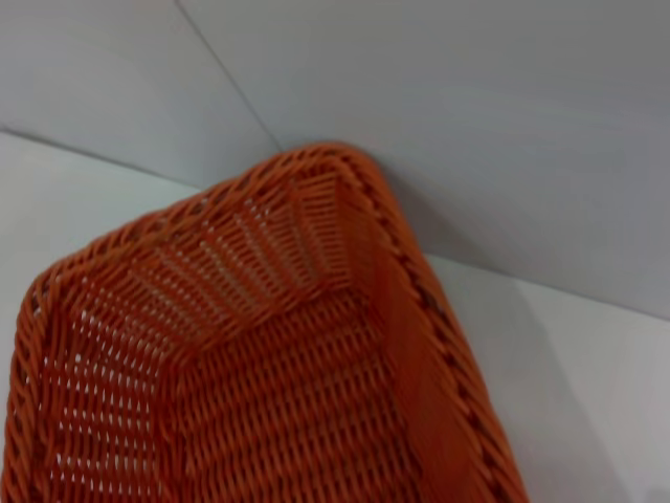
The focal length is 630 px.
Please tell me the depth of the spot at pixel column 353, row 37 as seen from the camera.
Around 24.8 cm
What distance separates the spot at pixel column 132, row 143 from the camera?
Around 47.8 cm
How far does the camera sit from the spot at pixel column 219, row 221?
Around 34.3 cm
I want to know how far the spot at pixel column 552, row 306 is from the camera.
Around 36.4 cm
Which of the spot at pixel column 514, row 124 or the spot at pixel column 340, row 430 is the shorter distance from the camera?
The spot at pixel column 514, row 124
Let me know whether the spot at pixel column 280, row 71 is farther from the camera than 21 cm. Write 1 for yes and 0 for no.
1
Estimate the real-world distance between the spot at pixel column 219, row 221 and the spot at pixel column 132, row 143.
Around 17.5 cm
